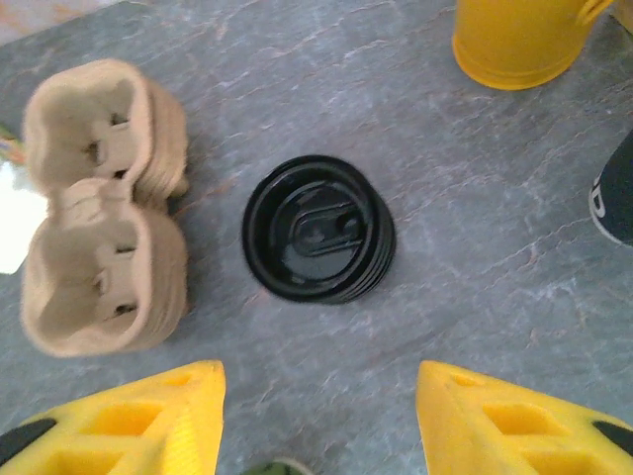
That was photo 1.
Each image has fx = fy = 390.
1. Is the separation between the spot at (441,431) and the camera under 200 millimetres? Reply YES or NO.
YES.
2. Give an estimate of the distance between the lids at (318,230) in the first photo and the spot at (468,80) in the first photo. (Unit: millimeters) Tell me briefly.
I get 173 millimetres.
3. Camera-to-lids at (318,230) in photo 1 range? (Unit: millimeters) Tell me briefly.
251 millimetres or so.
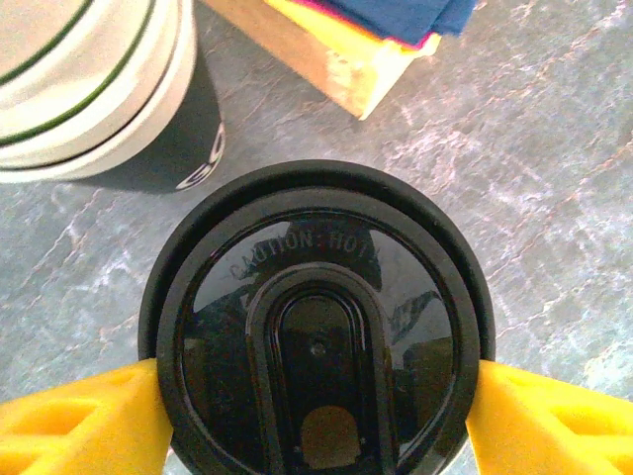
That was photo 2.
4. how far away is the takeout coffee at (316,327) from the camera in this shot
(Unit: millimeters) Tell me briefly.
Somewhere near 83 millimetres.
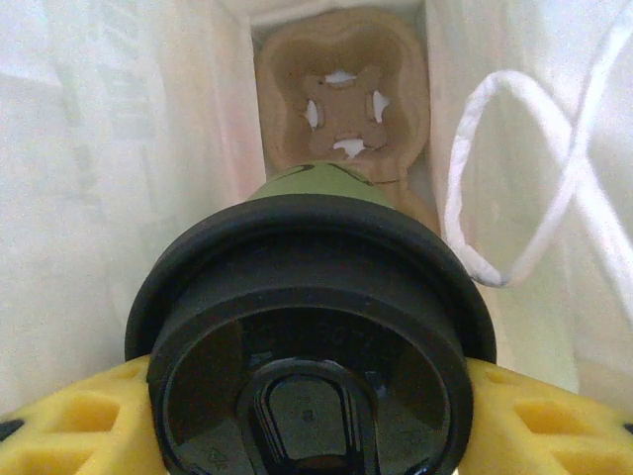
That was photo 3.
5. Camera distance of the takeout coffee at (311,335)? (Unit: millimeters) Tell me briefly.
It's about 72 millimetres away.
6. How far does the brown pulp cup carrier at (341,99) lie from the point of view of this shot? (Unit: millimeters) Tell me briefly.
279 millimetres.
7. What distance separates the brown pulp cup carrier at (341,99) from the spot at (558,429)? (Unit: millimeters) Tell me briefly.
Just about 249 millimetres.
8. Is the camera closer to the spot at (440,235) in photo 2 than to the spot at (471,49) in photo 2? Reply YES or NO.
YES.
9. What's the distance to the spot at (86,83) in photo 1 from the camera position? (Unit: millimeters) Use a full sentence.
The camera is 291 millimetres from the spot at (86,83) in photo 1.
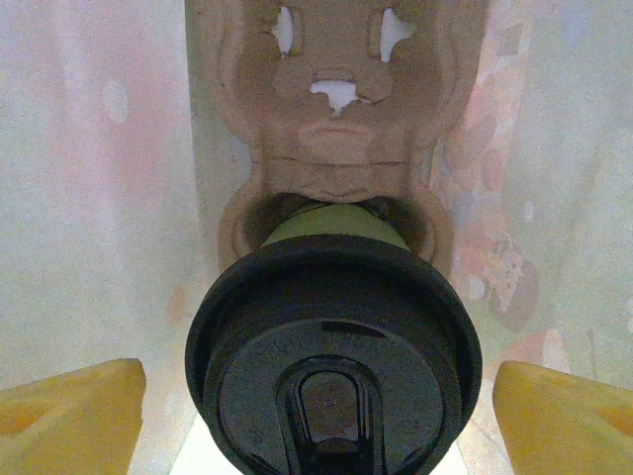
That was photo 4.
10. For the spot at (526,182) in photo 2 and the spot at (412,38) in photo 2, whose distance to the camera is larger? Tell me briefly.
The more distant is the spot at (526,182) in photo 2.
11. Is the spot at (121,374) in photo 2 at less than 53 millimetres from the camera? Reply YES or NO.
NO.
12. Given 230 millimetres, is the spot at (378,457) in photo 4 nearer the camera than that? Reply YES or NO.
YES.
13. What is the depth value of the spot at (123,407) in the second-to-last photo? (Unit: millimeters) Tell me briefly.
It's 68 millimetres away.
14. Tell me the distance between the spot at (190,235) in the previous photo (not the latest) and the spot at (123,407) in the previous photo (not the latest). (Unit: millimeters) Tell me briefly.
My estimate is 34 millimetres.
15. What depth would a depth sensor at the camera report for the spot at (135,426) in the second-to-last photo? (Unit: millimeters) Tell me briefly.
That's 66 millimetres.
